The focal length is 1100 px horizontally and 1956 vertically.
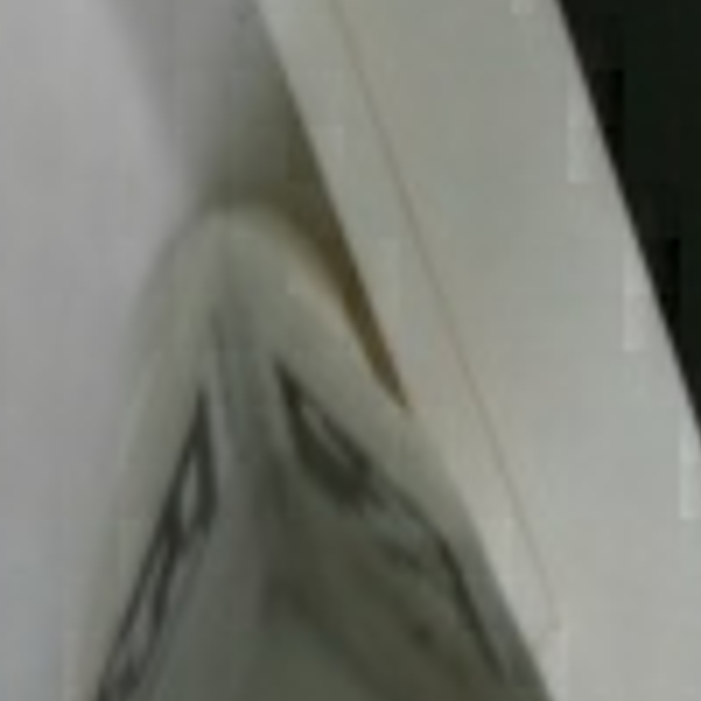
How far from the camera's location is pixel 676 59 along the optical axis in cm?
15.9

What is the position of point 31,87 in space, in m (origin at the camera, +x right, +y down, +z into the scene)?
(-0.042, -0.019, 0.142)

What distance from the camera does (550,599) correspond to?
0.14m

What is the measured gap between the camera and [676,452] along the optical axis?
0.14m

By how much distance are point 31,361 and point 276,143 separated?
1.47 inches

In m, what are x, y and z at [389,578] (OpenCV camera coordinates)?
(0.003, 0.009, 0.083)

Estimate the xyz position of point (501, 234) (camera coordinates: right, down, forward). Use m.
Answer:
(0.017, -0.008, 0.129)

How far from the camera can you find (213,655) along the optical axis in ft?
0.23

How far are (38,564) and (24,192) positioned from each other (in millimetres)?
29

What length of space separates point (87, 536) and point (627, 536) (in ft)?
0.23

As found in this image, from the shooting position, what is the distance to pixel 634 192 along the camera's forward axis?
0.16 m

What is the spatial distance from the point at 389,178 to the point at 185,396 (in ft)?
0.11

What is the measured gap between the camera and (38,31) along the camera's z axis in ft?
0.46

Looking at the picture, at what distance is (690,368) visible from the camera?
0.17 metres

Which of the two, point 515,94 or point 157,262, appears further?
point 157,262

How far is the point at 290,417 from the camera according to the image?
0.307ft

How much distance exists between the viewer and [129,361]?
14.9cm

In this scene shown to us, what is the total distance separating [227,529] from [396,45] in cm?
5.4

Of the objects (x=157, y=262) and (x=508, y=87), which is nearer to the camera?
(x=508, y=87)

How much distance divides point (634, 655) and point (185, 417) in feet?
0.21
